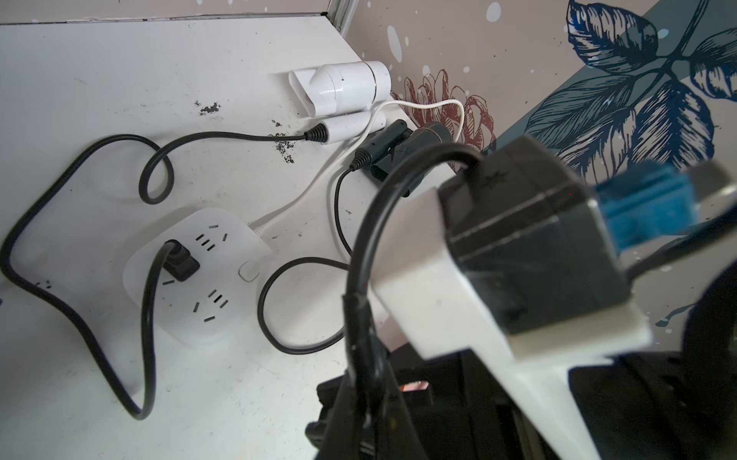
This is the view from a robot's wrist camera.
Which is closest to the camera between the point at x=245, y=390 and the point at x=653, y=58?
A) the point at x=245, y=390
B) the point at x=653, y=58
Answer: A
quick check: the point at x=335, y=87 or the point at x=407, y=122 closer to cam?
A) the point at x=335, y=87
B) the point at x=407, y=122
Answer: A
How far away does the point at x=213, y=23 sit from the point where this was shot?
A) 0.38 m
B) 0.20 m
C) 0.05 m
D) 0.10 m
Answer: A
The point at x=321, y=307 vs the point at x=253, y=335, which is nearer the lens?
A) the point at x=253, y=335
B) the point at x=321, y=307
Answer: A
How far is it from the point at x=335, y=87 over to the point at x=253, y=335?
A) 0.31 m
B) 0.21 m
Answer: A
